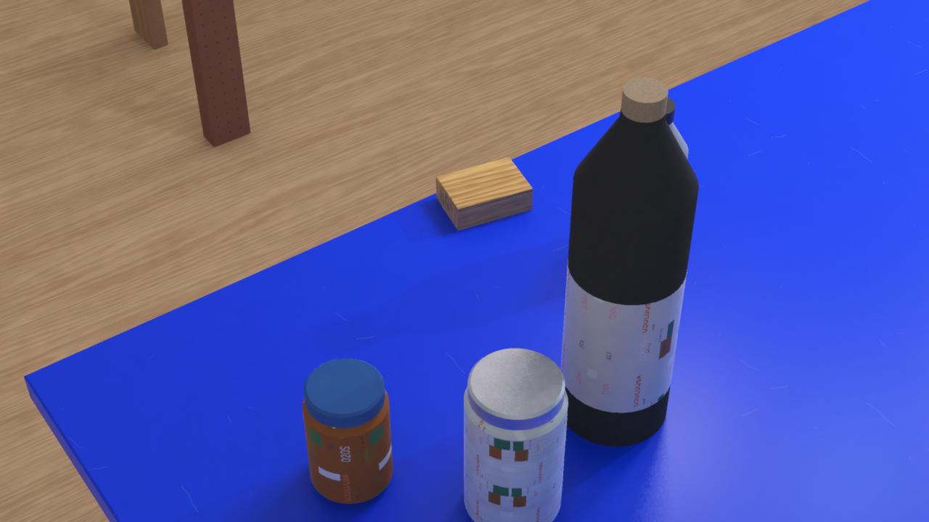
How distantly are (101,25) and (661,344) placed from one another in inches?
80.19

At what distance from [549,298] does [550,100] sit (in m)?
1.405

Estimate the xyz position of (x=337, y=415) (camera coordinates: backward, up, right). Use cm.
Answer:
(-97.0, -11.0, -9.0)

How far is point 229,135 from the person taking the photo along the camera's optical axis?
246.4cm

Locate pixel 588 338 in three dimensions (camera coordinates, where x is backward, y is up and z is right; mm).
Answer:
(-1014, -58, 93)

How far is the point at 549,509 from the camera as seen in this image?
1.003 metres

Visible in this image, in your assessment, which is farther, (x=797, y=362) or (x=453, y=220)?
(x=453, y=220)

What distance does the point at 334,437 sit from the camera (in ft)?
3.219

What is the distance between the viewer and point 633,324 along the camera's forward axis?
989mm

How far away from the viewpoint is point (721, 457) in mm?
1072

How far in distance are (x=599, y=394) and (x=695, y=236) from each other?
28.0 cm

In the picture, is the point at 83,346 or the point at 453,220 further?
the point at 83,346

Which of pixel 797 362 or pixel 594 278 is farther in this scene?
pixel 797 362

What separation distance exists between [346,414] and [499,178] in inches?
15.32

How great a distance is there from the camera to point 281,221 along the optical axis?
2.308 metres

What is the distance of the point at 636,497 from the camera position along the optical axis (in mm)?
1042

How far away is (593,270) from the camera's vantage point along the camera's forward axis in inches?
38.15
